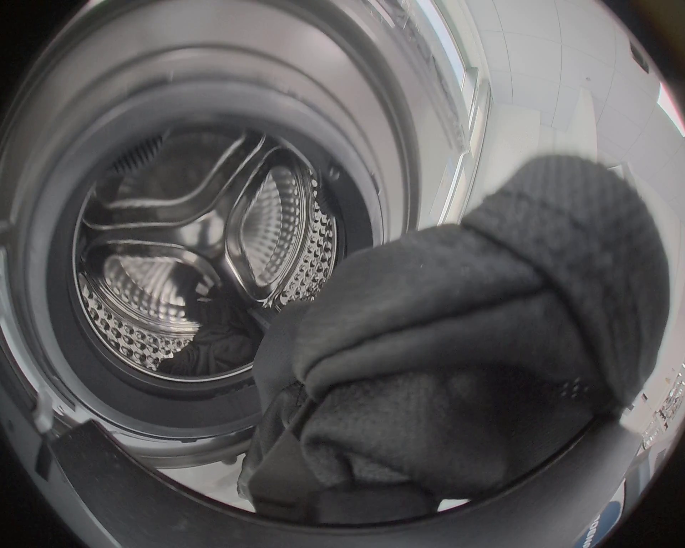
Question: Is the point at (383, 126) nearer to the camera than the point at (486, 163), or the other way round?
Answer: the point at (383, 126)

Question: Which is farther out, the point at (457, 123) or the point at (364, 118)?
Answer: the point at (457, 123)

Question: Which one is closer to the lens, the point at (297, 240) or the point at (200, 340), in this image?
Answer: the point at (200, 340)

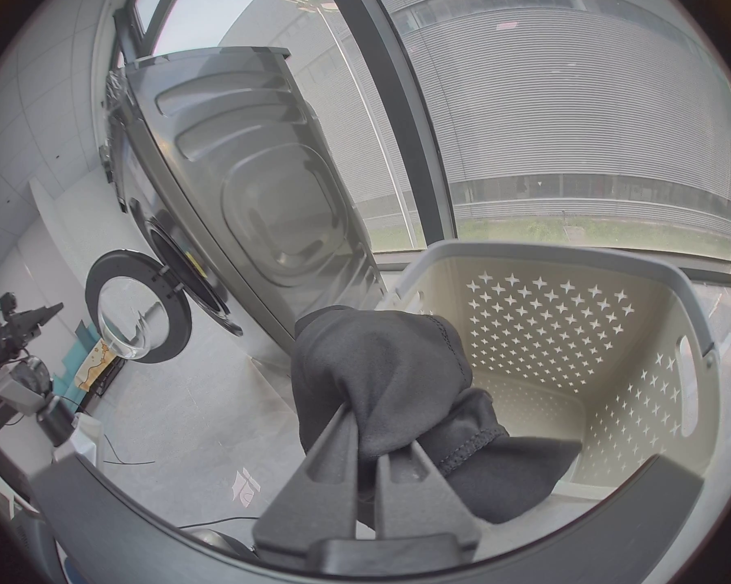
Question: Is the point at (458, 255) nearer to the camera than the point at (531, 140), or the other way round?
Answer: the point at (458, 255)

Question: Which is farther out, the point at (281, 402) or the point at (503, 411)?
Answer: the point at (281, 402)

Question: Which one is closer to the lens, the point at (228, 142) or the point at (379, 359), in this image?
Answer: the point at (379, 359)

